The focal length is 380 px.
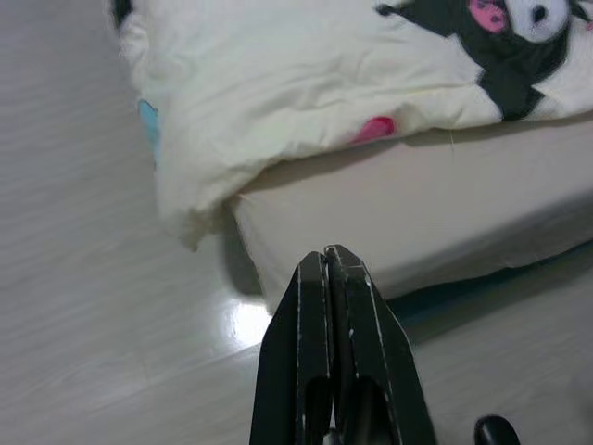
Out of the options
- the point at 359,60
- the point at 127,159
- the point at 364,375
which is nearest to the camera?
the point at 364,375

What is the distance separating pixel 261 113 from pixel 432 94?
0.607 ft

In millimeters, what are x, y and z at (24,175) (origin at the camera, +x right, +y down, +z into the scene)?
(-674, -106, 897)

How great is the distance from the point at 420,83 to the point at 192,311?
0.637m

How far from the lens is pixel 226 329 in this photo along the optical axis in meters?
0.788

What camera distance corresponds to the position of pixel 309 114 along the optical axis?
0.399 metres

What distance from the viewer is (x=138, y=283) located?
2.710 feet

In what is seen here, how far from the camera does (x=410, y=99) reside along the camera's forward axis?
403 mm

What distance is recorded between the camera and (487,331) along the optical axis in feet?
2.760

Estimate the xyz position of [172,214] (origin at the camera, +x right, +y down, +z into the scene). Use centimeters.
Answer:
(-16.9, -0.7, 48.4)

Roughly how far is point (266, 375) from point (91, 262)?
906 mm

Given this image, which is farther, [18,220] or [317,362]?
[18,220]

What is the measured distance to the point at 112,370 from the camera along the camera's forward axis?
30.47 inches

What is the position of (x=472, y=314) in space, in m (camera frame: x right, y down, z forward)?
(0.376, 0.213, 0.846)

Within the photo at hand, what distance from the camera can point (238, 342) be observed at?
2.549ft

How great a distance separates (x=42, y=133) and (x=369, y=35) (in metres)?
0.895

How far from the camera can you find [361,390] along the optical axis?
66mm

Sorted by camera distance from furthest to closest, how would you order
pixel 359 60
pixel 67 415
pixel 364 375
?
pixel 67 415 > pixel 359 60 > pixel 364 375

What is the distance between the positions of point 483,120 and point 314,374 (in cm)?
41.6

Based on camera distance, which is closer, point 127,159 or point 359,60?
point 359,60

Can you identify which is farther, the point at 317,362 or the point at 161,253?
the point at 161,253

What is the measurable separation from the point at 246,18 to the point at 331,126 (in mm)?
174

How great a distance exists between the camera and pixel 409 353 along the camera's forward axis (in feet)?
0.230
